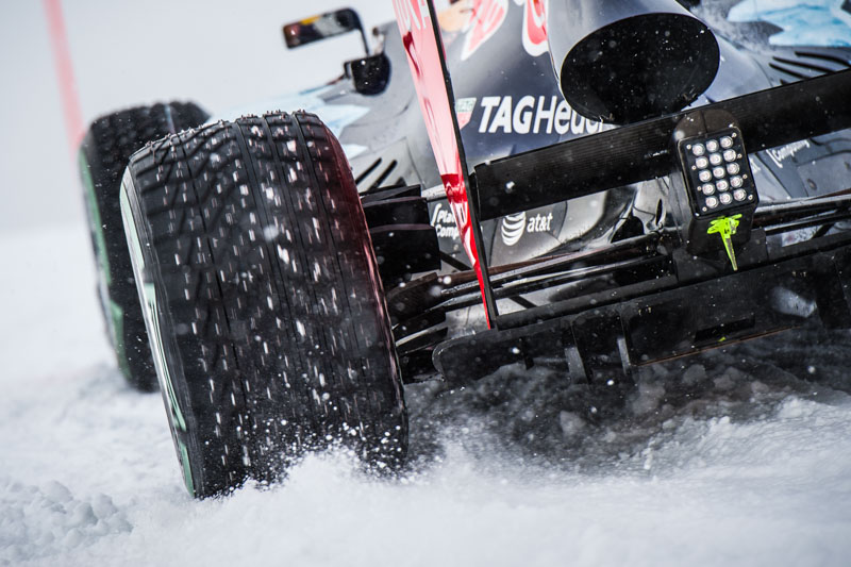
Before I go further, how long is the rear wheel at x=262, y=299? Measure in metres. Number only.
0.56
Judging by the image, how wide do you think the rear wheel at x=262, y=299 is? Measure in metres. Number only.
0.39
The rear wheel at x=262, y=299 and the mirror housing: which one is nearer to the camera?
rear wheel
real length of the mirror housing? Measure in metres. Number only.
0.22
